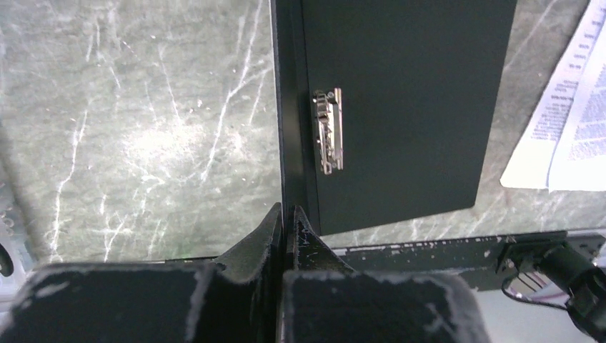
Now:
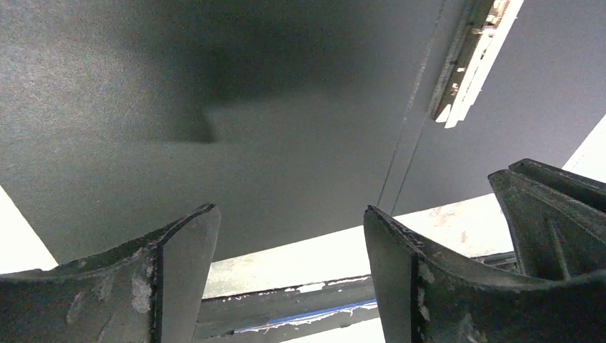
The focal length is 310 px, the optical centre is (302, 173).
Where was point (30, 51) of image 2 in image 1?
[161, 109]
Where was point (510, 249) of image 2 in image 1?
[550, 227]
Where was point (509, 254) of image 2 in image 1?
[550, 232]
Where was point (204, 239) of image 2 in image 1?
on the gripper
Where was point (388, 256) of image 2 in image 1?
on the gripper
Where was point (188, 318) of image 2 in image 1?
on the gripper
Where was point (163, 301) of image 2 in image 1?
on the gripper
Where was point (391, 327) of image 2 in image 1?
on the gripper
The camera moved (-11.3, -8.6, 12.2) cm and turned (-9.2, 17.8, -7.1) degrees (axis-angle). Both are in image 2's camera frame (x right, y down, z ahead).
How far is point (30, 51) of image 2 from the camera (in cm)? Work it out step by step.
Match in image 1: (161, 109)
Lens distortion: small
Without the rotation = (161, 109) rotated by (9.2, -17.8, 7.1) degrees = (22, 3)
Shift in y = 3 − 51 = -48 px
Pixels from centre = 3 − 173 = -170 px
Depth = (focal length × move down − pixels from centre × move ahead) / shift = (310 × (-8.6) − (-170) × 12.2) / (-48) = (-2666 − (-2074)) / (-48) = -592 / (-48) = 12.3 cm
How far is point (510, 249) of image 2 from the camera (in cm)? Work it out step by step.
Match in image 1: (550, 227)
Lens distortion: small
Without the rotation = (550, 227) rotated by (9.2, -17.8, 7.1) degrees = (413, 191)
Shift in x = 413 − 510 = -97 px
Pixels from centre = 413 − 302 = 111 px
Depth = (focal length × move right − pixels from centre × move ahead) / shift = (310 × (-11.3) − 111 × 12.2) / (-97) = (-3503 − 1354.2) / (-97) = -4857.2 / (-97) = 50.1 cm
